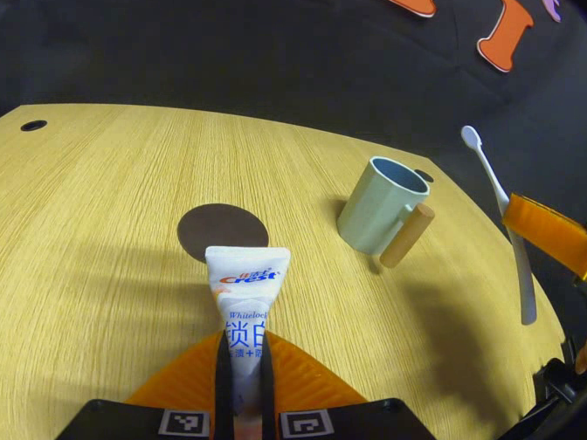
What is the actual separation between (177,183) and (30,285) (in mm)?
213

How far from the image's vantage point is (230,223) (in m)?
0.275

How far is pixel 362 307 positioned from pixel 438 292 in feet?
0.389

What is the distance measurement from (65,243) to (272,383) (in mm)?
218

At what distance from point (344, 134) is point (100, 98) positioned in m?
0.604

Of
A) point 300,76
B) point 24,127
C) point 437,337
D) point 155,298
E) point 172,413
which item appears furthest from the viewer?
point 300,76

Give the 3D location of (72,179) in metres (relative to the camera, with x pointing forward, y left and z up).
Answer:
(0.251, 0.258, 0.056)

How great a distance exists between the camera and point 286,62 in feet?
1.634

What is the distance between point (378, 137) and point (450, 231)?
0.408 metres

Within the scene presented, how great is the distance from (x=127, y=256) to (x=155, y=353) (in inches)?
3.86

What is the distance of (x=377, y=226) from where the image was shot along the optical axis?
28.1 centimetres

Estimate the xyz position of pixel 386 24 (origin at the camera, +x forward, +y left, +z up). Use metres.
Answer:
(0.436, -0.228, 0.470)

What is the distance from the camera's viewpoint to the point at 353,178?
45.4cm

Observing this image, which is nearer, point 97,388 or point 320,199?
point 97,388

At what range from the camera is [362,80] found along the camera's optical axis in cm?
56.3

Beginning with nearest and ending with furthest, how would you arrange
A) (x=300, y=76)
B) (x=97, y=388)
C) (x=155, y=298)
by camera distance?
(x=97, y=388)
(x=155, y=298)
(x=300, y=76)

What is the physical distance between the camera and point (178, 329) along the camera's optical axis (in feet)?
0.555

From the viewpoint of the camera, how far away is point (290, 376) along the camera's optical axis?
9.5cm

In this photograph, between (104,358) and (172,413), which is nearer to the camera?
(172,413)

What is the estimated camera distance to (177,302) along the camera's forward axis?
0.613 ft

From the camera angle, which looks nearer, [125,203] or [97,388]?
[97,388]

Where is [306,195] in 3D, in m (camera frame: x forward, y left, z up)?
(0.360, -0.017, 0.035)

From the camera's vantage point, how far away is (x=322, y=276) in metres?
0.255
